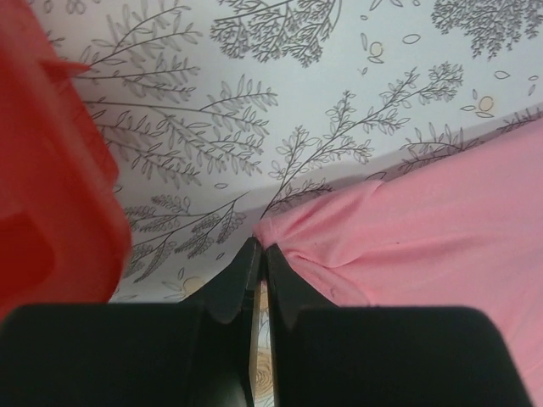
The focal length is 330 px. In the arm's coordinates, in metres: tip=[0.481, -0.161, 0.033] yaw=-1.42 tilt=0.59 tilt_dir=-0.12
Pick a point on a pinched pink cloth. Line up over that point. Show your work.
Pinched pink cloth: at (447, 233)
Where the gripper would land: (257, 235)
Gap right in the image ≈ 0.106 m
Gap up in the image ≈ -0.007 m
Image right, in the arm's axes = (cos(yaw), sin(yaw)) = (cos(-1.42), sin(-1.42)) = (0.150, -0.989)
Image up, in the arm's axes = (-sin(yaw), cos(yaw)) = (0.989, 0.150)
Move = gap right × image right + gap up × image up = 0.106 × (0.150, -0.989) + (-0.007) × (0.989, 0.150) = (0.009, -0.106) m
New position = tip + move = (0.481, -0.161) + (0.009, -0.106) = (0.490, -0.267) m
Distance to move = √(0.009² + (-0.106)²) = 0.106 m
Lined up before the move (within 0.02 m)? 0.106 ≥ 0.02, so no
